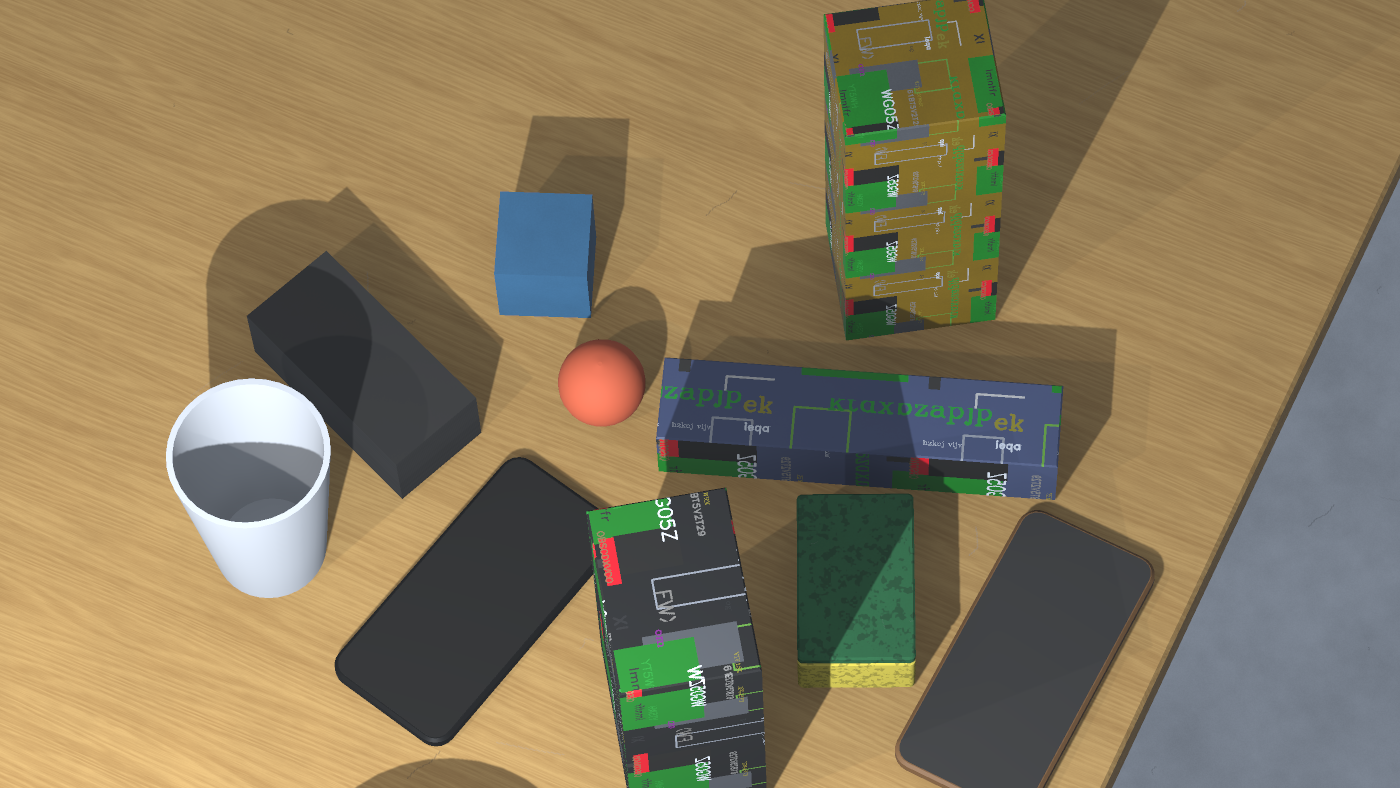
How far from the camera would you say the phone at pixel (1025, 658) is?
A. 1.3 m
B. 5.0 m
C. 9.7 m
D. 2.6 m
Answer: D
Tell me the distance from the camera to the sponge at pixel (855, 590).
A. 2.6 m
B. 4.8 m
Answer: A
Estimate how far from the lens the surface at (805, 30) is.
A. 2.7 m
B. 6.0 m
C. 13.1 m
Answer: A
